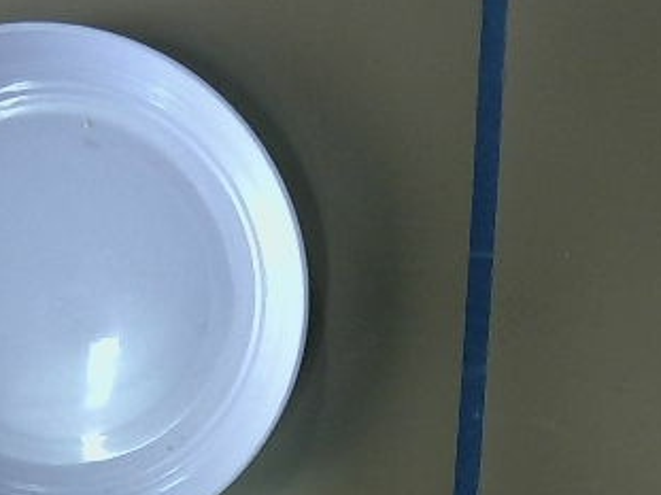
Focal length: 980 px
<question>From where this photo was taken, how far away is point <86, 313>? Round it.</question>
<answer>39 centimetres.</answer>
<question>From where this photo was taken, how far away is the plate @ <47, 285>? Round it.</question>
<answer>39 centimetres.</answer>
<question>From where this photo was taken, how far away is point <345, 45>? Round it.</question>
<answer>40 centimetres.</answer>
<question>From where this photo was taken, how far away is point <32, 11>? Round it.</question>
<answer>40 centimetres.</answer>
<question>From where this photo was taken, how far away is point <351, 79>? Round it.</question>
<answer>40 centimetres.</answer>
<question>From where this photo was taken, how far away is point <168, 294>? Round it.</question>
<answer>39 centimetres.</answer>
